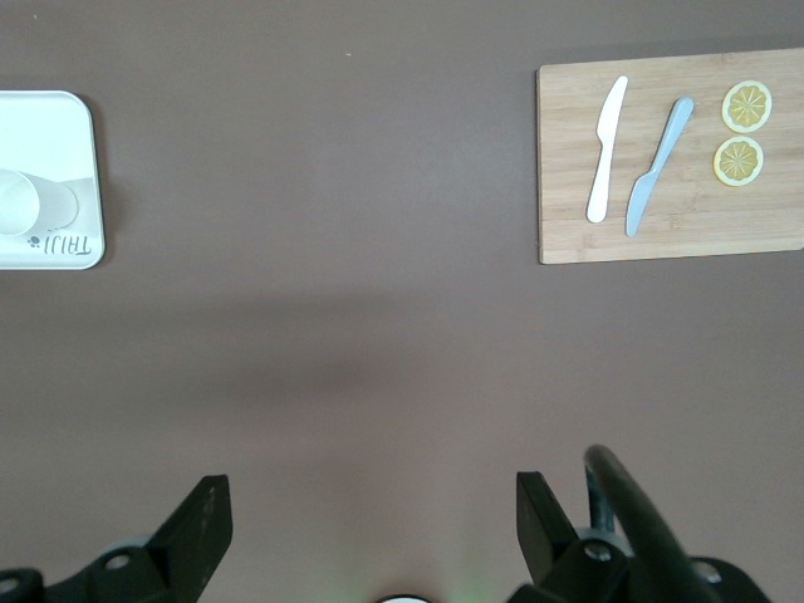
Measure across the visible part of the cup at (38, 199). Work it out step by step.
Actual size ≈ 5.9 cm
Opposite edges: (38, 177), (38, 229)
Size in the image = 229 − 177 = 52 px
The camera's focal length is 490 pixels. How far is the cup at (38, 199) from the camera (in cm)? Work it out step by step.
Depth = focal length × actual size ÷ size in the image = 490 × 5.9 ÷ 52 = 55.6 cm
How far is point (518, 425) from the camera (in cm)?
66.5
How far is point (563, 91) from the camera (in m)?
0.586
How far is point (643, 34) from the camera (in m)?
0.582
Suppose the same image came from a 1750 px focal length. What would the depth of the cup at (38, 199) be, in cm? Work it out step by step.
Depth = focal length × actual size ÷ size in the image = 1750 × 5.9 ÷ 52 = 198.6 cm
